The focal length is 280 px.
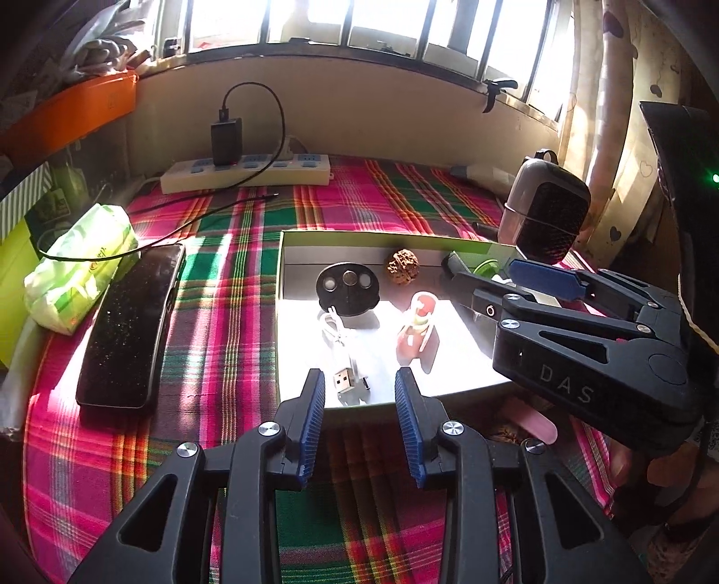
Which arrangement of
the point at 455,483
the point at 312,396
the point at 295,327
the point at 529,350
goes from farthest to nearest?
the point at 295,327
the point at 312,396
the point at 529,350
the point at 455,483

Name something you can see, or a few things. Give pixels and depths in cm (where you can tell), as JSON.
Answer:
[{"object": "brown wrinkled walnut", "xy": [403, 266], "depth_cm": 22.1}, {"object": "black round disc", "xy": [347, 288], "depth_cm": 20.3}, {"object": "shallow box", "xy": [288, 315], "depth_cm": 19.7}, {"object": "white USB cable", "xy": [344, 360]}, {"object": "black phone", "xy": [130, 324], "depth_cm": 15.6}, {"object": "green tissue pack", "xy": [81, 283]}]

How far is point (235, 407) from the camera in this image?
0.15 m

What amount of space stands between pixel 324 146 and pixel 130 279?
40.4 cm

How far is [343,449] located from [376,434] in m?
0.02

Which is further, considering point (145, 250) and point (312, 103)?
point (312, 103)

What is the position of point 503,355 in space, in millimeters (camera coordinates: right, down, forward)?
(51, 18, 88)

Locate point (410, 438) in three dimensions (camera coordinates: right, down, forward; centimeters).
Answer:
(1.7, 4.4, 8.3)

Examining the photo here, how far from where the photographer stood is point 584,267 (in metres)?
0.37

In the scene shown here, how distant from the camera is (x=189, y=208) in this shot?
28.8 centimetres

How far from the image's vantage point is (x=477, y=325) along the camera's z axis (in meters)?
0.22

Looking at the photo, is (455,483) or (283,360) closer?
(455,483)

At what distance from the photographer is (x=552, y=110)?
0.44 metres

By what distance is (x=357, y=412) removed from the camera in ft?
0.42

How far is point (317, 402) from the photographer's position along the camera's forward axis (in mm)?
100

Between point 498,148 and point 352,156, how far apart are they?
33.6cm

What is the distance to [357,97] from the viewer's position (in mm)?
388

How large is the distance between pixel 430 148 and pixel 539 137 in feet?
1.02
